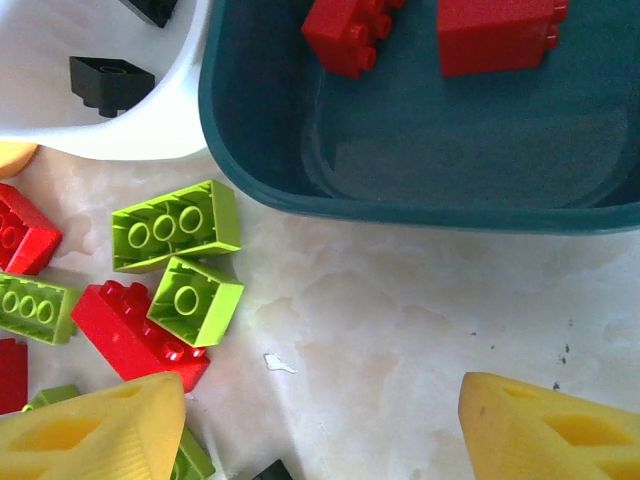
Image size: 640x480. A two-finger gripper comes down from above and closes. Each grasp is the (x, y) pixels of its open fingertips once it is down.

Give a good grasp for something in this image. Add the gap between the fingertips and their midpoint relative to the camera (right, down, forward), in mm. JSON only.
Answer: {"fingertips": [[114, 277], [248, 323]], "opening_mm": 88, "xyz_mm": [-73, 27, 198]}

